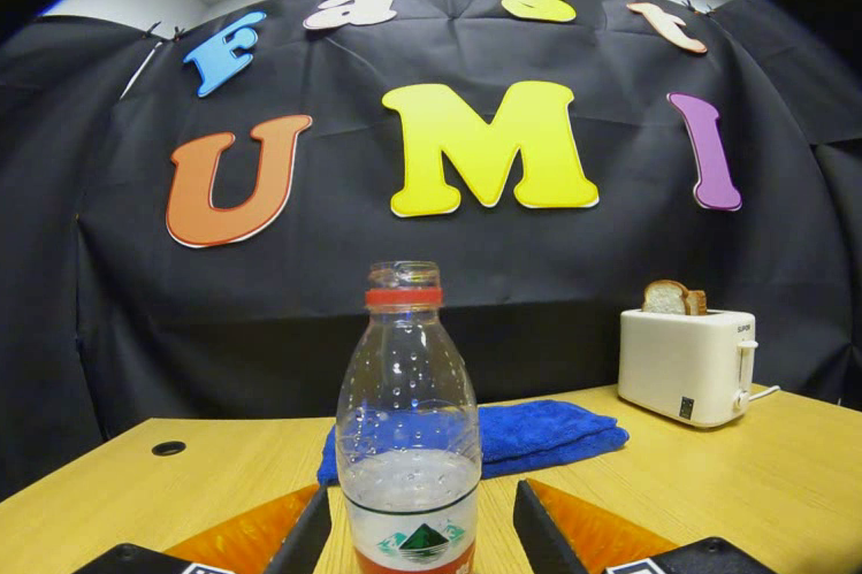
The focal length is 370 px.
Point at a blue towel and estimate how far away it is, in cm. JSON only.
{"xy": [544, 433], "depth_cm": 34.5}
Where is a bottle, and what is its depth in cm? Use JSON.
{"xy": [406, 400], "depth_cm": 11.6}
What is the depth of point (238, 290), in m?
0.498
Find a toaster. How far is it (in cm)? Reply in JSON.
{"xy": [687, 354], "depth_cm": 35.0}
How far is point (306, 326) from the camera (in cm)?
50.4
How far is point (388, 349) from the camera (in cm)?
12.0
